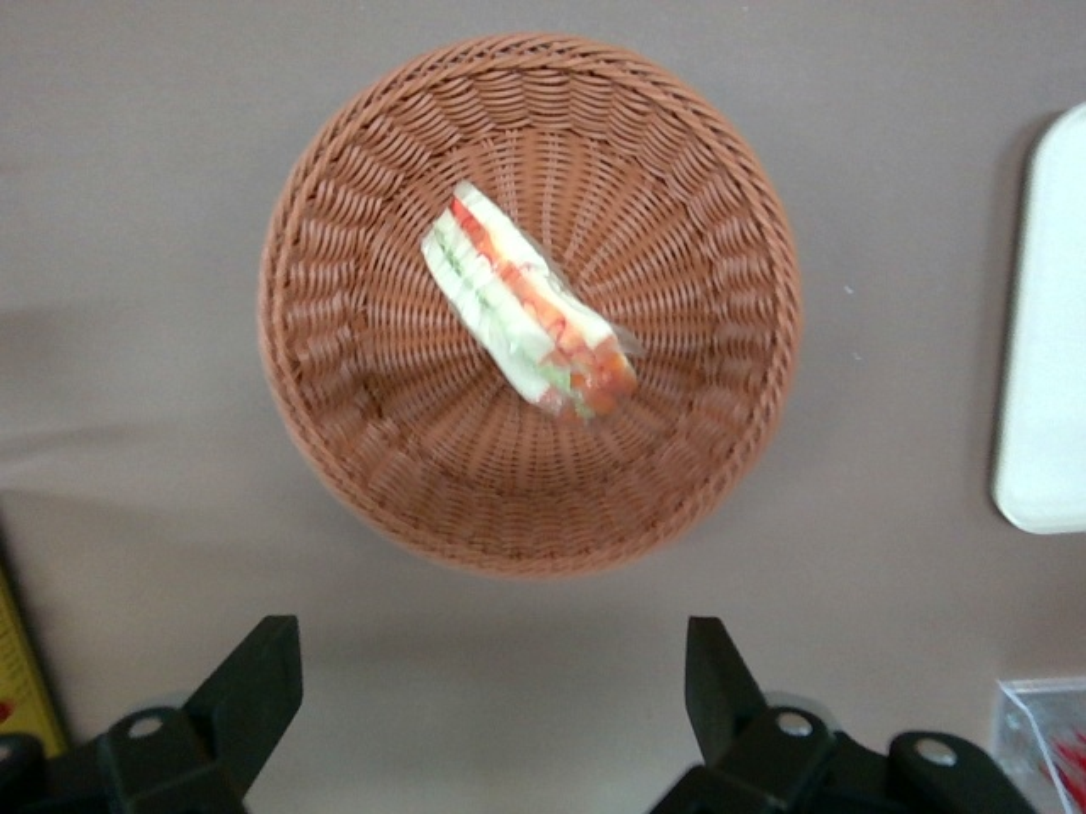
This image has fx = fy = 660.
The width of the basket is 0.290 meters.
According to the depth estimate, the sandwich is 0.295 meters from the camera.
